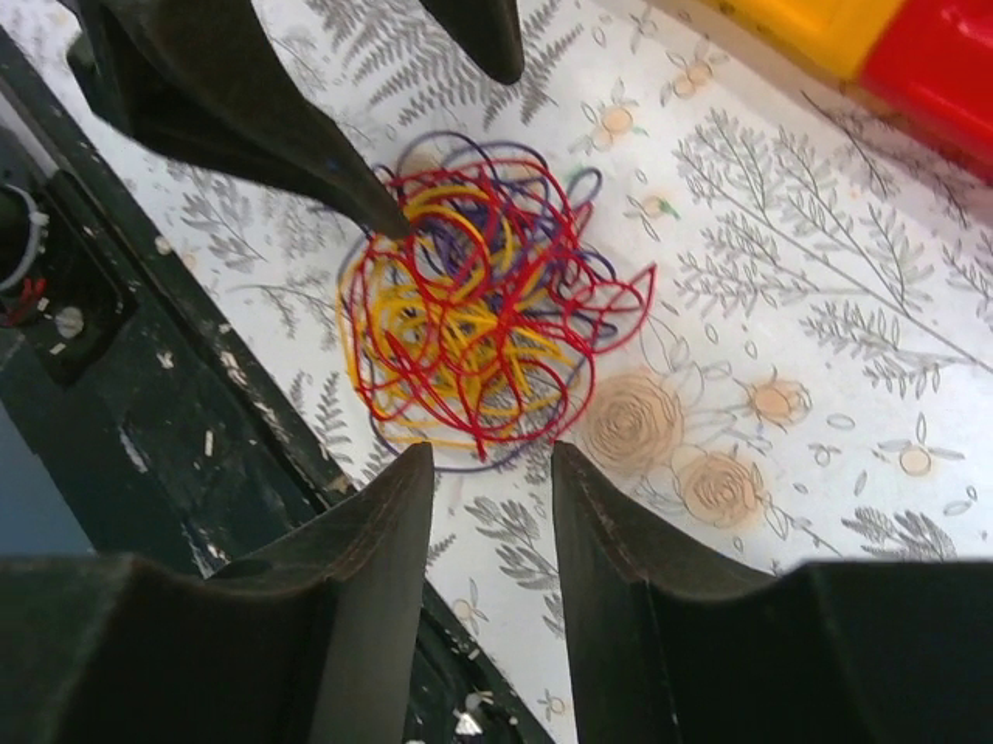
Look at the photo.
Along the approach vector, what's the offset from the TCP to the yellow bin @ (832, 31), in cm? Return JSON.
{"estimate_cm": 13.4}
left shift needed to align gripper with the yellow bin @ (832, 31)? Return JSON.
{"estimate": false}
